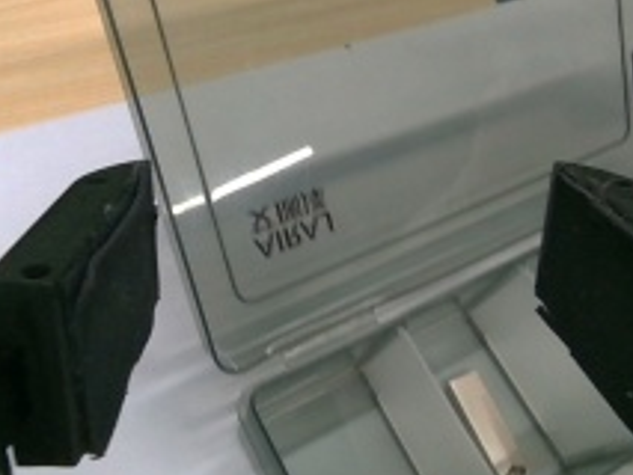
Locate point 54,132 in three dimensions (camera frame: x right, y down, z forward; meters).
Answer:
(-0.099, -0.040, 0.241)

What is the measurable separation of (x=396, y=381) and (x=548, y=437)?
0.07m

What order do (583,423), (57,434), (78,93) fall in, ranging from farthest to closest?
(78,93) → (583,423) → (57,434)

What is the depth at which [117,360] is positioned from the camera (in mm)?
85

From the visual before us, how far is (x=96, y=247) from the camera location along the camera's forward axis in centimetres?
7.8

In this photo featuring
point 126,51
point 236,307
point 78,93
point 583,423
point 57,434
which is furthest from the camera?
point 78,93

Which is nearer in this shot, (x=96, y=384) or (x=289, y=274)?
(x=96, y=384)

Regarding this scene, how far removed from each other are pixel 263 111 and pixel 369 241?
5.3 centimetres

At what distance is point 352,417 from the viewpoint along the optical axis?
0.707ft

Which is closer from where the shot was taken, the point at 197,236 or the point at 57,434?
the point at 57,434

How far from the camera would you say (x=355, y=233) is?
0.20 m

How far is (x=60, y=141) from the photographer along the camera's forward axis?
0.24m

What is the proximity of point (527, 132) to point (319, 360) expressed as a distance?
10.9cm

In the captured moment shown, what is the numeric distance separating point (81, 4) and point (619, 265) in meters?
0.29

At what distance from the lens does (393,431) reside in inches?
8.51

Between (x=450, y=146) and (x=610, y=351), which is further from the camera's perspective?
(x=450, y=146)

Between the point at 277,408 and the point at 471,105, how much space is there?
0.382ft

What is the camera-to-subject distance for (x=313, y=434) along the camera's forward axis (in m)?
0.21

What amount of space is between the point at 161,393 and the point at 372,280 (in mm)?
76

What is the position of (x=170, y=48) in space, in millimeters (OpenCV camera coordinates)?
(-36, -46, 156)

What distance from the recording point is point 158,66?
0.16m

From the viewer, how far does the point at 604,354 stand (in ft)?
0.29

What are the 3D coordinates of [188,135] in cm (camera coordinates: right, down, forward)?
(-3.3, -2.6, 16.3)
